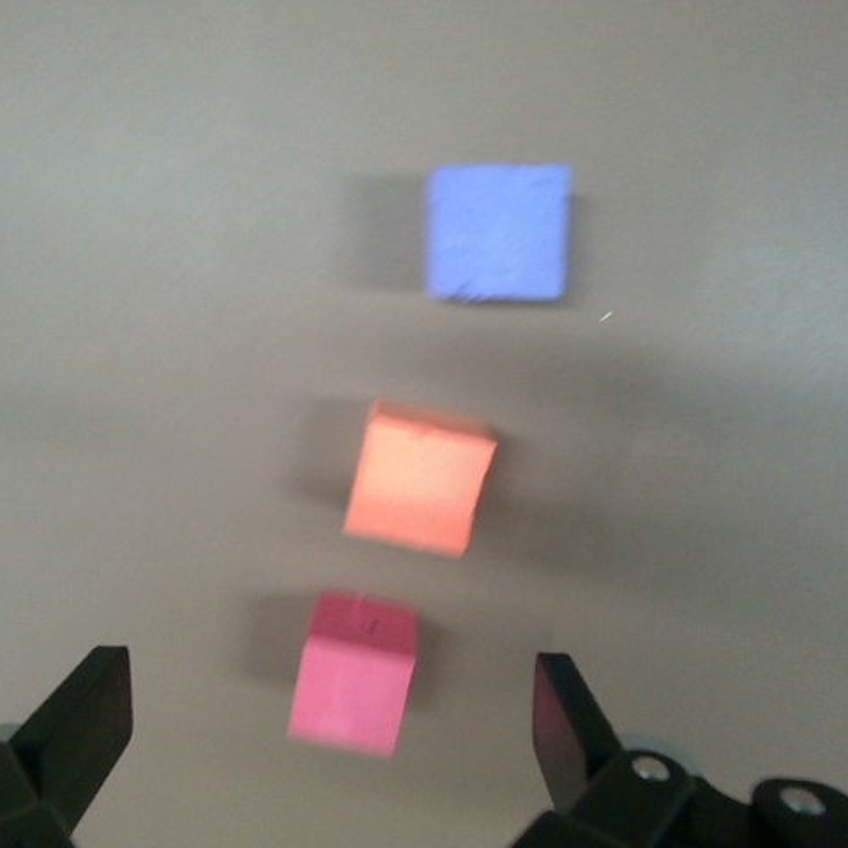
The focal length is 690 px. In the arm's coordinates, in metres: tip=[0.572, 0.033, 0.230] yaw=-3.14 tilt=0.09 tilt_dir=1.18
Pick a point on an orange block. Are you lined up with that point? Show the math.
Orange block: pixel (419, 481)
Where the gripper would land: (369, 490)
Error right in the picture ≈ 0.026 m
Error up in the picture ≈ 0.005 m
Picture right, in the arm's axes = (cos(yaw), sin(yaw)) = (cos(-3.14), sin(-3.14)) = (-1.000, -0.002)
Picture up, in the arm's axes = (-sin(yaw), cos(yaw)) = (0.002, -1.000)
Move = error right × picture right + error up × picture up = 0.026 × (-1.000, -0.002) + 0.005 × (0.002, -1.000) = (-0.026, -0.005) m
New position = tip + move = (0.572, 0.033) + (-0.026, -0.005) = (0.546, 0.028) m
Length of the move = √((-0.026)² + (-0.005)²) = 0.026 m
Lined up (within 0.02 m)? 0.026 ≥ 0.02, so no
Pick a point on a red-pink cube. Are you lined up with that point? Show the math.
Red-pink cube: pixel (355, 672)
Where the gripper would land: (369, 490)
Error right in the picture ≈ -0.009 m
Error up in the picture ≈ -0.102 m
Picture right, in the arm's axes = (cos(yaw), sin(yaw)) = (cos(-3.14), sin(-3.14)) = (-1.000, -0.002)
Picture up, in the arm's axes = (-sin(yaw), cos(yaw)) = (0.002, -1.000)
Move = error right × picture right + error up × picture up = -0.009 × (-1.000, -0.002) + (-0.102) × (0.002, -1.000) = (0.009, 0.102) m
New position = tip + move = (0.572, 0.033) + (0.009, 0.102) = (0.581, 0.135) m
Length of the move = √(0.009² + 0.102²) = 0.102 m
Lined up (within 0.02 m)? 0.102 ≥ 0.02, so no
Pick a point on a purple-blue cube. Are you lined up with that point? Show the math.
Purple-blue cube: pixel (499, 234)
Where the gripper would land: (369, 490)
Error right in the picture ≈ 0.063 m
Error up in the picture ≈ 0.124 m
Picture right, in the arm's axes = (cos(yaw), sin(yaw)) = (cos(-3.14), sin(-3.14)) = (-1.000, -0.002)
Picture up, in the arm's axes = (-sin(yaw), cos(yaw)) = (0.002, -1.000)
Move = error right × picture right + error up × picture up = 0.063 × (-1.000, -0.002) + 0.124 × (0.002, -1.000) = (-0.063, -0.124) m
New position = tip + move = (0.572, 0.033) + (-0.063, -0.124) = (0.509, -0.091) m
Length of the move = √((-0.063)² + (-0.124)²) = 0.139 m
Lined up (within 0.02 m)? 0.139 ≥ 0.02, so no
